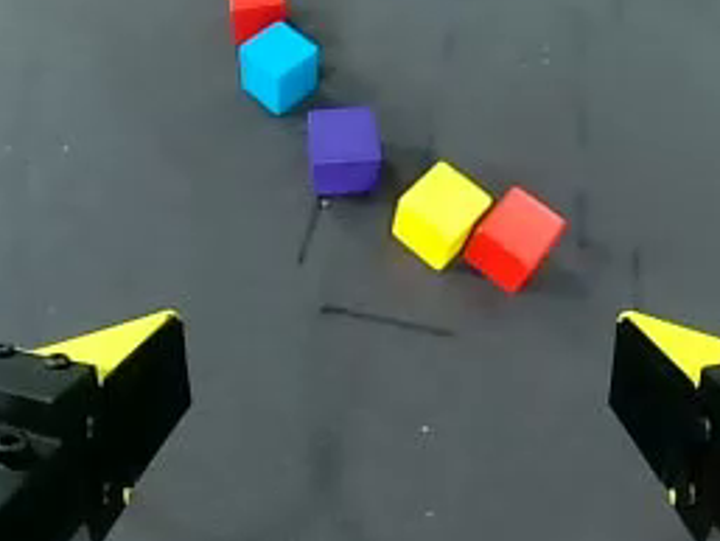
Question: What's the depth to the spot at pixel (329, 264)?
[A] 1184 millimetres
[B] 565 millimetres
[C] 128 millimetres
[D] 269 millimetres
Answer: [D] 269 millimetres

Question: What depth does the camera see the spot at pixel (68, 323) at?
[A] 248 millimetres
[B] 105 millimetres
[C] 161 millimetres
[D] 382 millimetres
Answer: [A] 248 millimetres

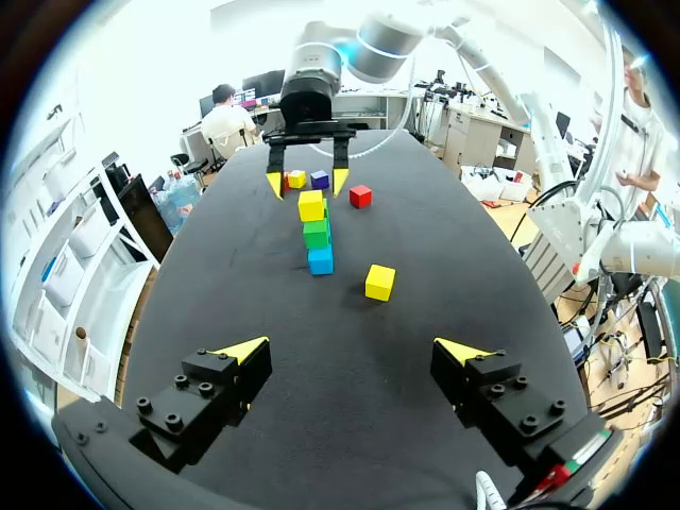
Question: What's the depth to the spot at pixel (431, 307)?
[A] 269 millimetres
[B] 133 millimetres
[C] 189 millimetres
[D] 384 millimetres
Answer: [A] 269 millimetres

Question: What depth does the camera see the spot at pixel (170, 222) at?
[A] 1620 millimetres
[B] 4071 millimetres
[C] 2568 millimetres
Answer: [A] 1620 millimetres

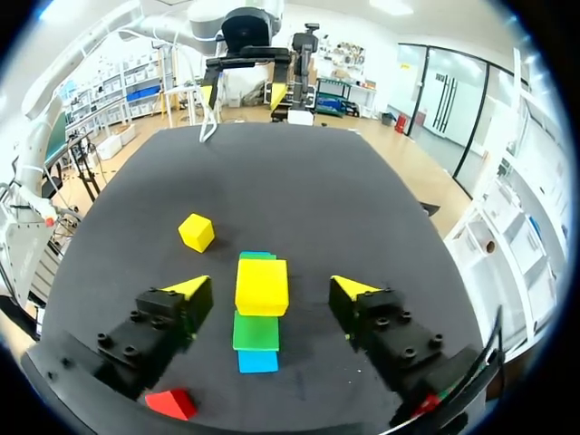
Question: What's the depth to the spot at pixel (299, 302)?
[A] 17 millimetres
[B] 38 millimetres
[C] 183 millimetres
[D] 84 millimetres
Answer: [C] 183 millimetres

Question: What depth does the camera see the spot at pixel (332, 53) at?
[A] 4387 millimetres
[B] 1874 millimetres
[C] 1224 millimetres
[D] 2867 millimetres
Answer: [D] 2867 millimetres

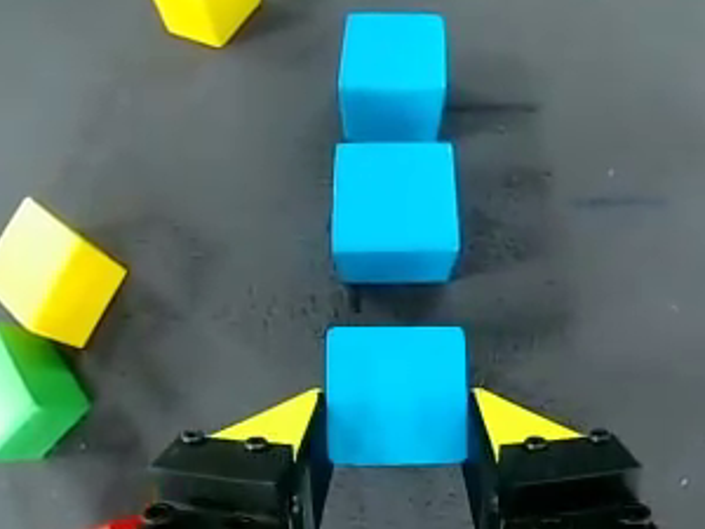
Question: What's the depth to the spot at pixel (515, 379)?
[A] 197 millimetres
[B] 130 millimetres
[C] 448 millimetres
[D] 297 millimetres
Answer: [B] 130 millimetres

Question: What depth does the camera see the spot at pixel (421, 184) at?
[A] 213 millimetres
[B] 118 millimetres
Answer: [B] 118 millimetres

